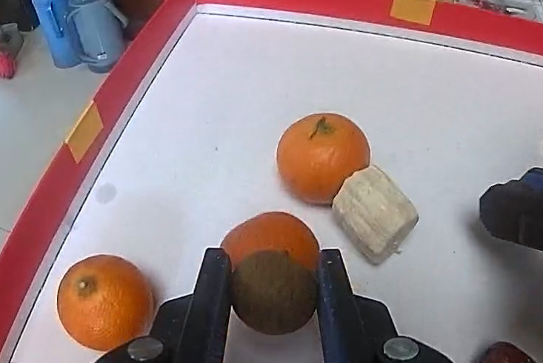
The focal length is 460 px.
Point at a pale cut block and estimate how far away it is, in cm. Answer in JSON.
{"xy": [370, 205], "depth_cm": 15.0}
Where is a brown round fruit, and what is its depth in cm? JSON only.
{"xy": [271, 285], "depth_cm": 10.7}
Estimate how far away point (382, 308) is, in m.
0.092
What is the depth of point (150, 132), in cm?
20.5
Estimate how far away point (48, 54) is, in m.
1.676
